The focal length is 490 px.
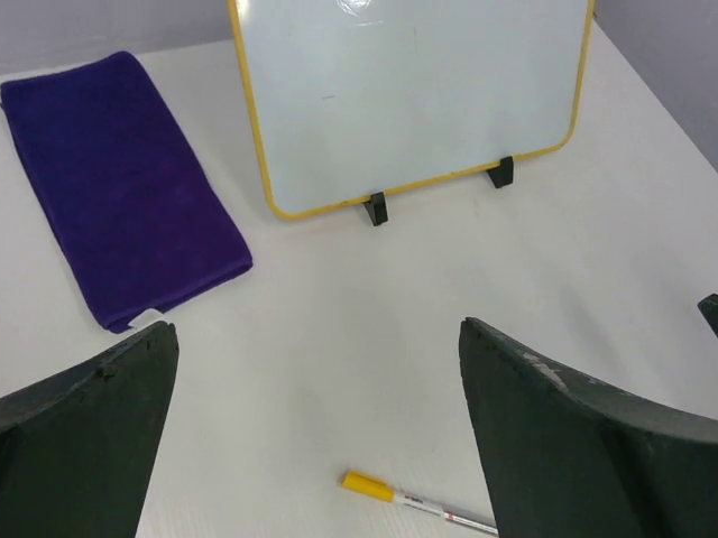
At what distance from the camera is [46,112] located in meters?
0.470

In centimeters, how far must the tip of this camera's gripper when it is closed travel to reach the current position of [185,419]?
29.4

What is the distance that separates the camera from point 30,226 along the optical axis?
1.420 feet

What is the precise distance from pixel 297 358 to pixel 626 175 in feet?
1.483

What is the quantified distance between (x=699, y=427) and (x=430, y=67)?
430 millimetres

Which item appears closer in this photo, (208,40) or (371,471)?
(371,471)

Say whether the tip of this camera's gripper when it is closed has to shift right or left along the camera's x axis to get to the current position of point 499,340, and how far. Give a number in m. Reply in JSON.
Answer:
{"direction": "right", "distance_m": 0.048}

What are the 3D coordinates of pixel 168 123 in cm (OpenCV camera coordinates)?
(-20.0, -15.2, 49.3)

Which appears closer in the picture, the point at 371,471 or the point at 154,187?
the point at 371,471

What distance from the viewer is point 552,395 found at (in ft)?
0.301

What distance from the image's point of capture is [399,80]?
0.443 meters

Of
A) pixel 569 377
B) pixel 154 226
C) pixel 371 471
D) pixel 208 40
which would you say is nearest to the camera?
pixel 569 377

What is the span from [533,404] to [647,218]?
566 mm

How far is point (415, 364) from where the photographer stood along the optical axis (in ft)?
1.467

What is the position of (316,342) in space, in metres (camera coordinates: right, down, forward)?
(-0.039, 0.067, 0.438)

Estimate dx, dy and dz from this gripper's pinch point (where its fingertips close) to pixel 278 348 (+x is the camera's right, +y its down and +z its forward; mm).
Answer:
(-59, 52, 281)

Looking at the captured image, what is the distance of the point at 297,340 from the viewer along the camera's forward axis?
0.436 m

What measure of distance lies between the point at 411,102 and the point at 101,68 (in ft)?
1.108

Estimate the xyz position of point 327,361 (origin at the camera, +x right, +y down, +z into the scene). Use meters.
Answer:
(-0.030, 0.083, 0.433)

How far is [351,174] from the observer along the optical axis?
1.530 ft

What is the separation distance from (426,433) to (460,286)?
0.148 meters

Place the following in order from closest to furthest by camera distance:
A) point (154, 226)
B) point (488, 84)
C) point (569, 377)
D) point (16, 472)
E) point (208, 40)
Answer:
1. point (16, 472)
2. point (569, 377)
3. point (154, 226)
4. point (488, 84)
5. point (208, 40)

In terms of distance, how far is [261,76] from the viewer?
0.394m

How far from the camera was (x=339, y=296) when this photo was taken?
46.2 centimetres

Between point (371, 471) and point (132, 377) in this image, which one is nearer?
point (132, 377)

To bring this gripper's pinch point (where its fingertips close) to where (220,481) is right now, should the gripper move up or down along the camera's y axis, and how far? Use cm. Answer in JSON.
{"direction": "down", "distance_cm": 15.0}

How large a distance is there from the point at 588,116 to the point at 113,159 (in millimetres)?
565
